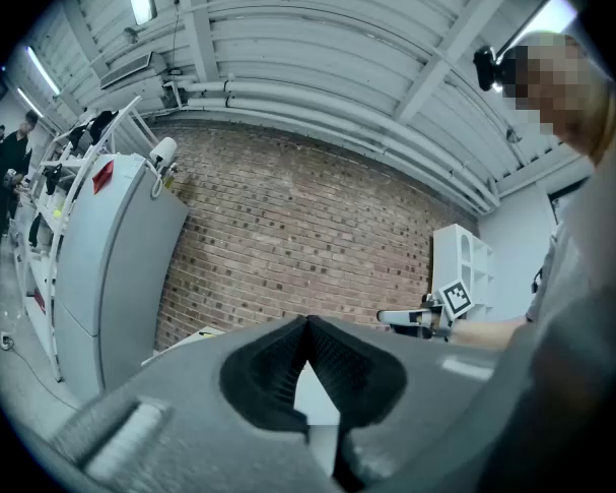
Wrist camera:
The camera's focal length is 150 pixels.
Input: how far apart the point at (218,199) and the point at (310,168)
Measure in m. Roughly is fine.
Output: Roughly 0.80 m.
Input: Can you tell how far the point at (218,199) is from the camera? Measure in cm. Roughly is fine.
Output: Estimated at 107 cm.
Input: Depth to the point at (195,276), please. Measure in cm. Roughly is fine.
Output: I'd say 94 cm.
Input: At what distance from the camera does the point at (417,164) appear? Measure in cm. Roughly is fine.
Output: I'd estimate 130 cm.
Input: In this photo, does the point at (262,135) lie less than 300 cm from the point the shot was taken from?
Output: yes
